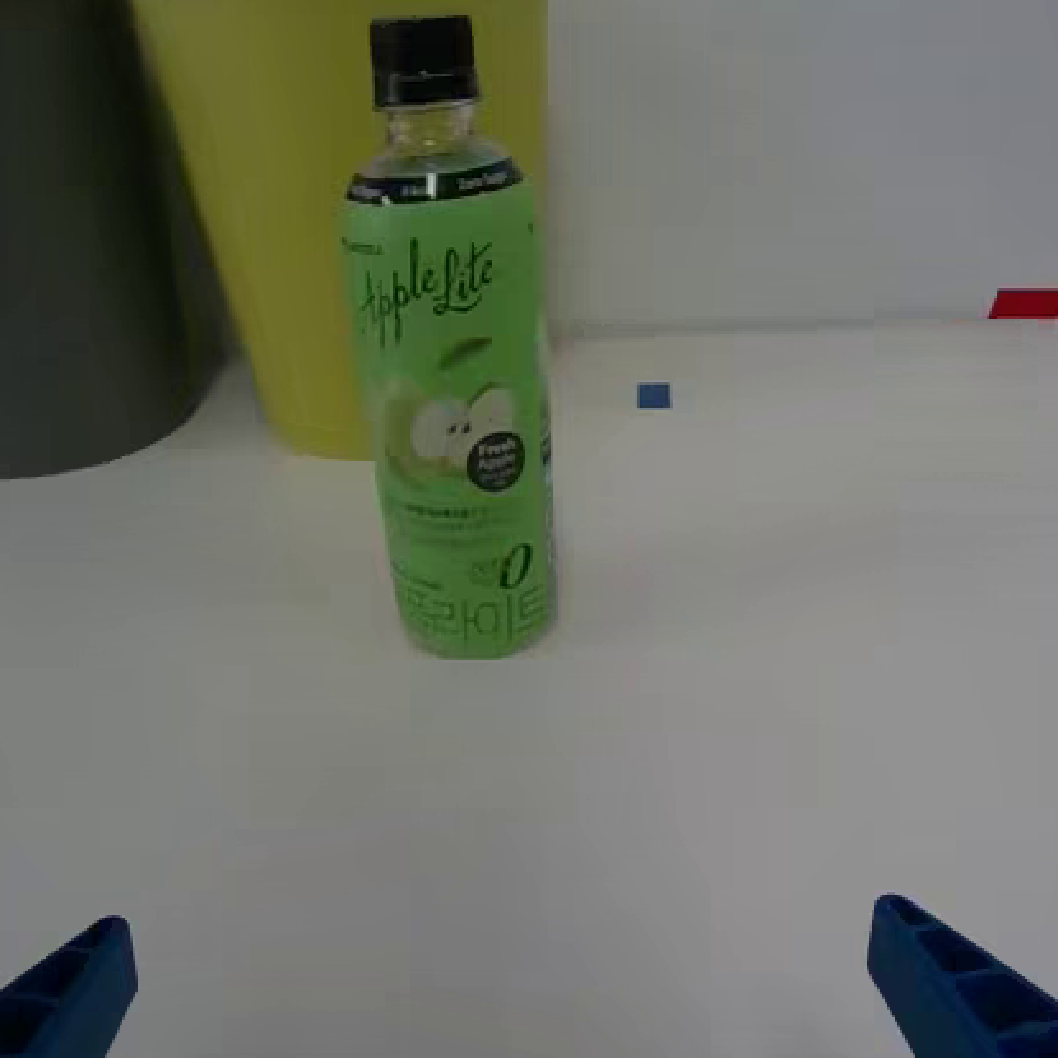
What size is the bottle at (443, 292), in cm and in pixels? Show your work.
Real size ~ 20.1 cm
Edges: (419, 19), (477, 656)
Apparent size = sqrt((477 - 419)**2 + (656 - 19)**2) = 640 px
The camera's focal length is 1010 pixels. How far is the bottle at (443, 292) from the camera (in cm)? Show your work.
Distance from the camera = focal length * real size / apparent size = 1010 * 20.1 / 640 = 31.7 cm
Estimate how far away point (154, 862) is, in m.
0.30
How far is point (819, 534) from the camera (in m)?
0.43
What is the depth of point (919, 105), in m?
0.58
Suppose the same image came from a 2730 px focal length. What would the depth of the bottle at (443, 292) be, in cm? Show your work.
Distance from the camera = focal length * real size / apparent size = 2730 * 20.1 / 640 = 85.7 cm
